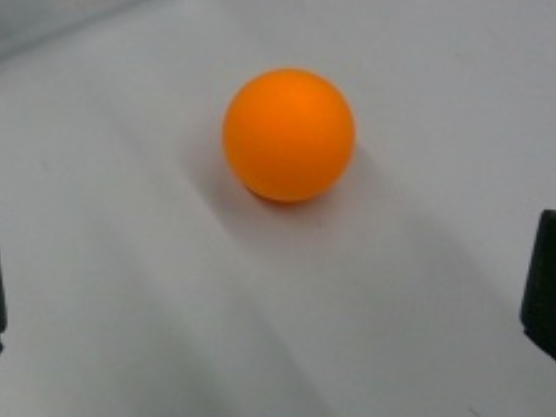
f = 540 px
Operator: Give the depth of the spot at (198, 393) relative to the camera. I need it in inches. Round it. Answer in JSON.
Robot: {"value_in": 6}
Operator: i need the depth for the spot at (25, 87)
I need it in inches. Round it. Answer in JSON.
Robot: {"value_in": 7}
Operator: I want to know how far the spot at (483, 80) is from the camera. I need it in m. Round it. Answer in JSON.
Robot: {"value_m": 0.21}
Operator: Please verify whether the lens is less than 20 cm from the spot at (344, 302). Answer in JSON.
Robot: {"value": true}
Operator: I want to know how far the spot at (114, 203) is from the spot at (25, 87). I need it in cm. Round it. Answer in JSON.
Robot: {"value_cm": 6}
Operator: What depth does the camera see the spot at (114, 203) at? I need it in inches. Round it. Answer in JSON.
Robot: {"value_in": 7}
